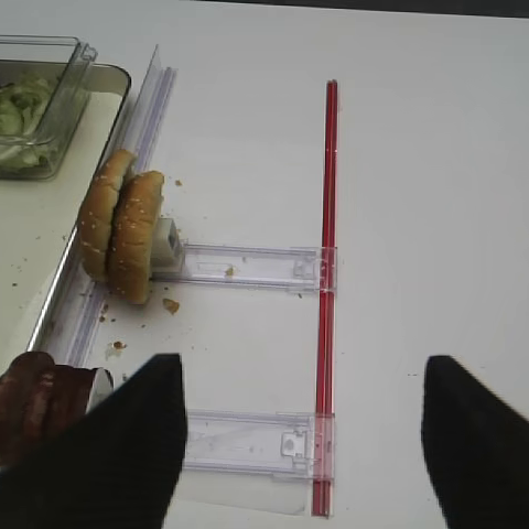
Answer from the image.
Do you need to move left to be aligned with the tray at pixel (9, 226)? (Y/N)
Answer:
Y
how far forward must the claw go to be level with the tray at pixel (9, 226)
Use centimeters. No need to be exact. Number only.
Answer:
30
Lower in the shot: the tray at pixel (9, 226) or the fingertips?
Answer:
the fingertips
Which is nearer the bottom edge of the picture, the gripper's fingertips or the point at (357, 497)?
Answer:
the point at (357, 497)
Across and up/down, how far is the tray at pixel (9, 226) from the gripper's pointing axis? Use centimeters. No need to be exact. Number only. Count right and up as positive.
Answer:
[-23, -6]
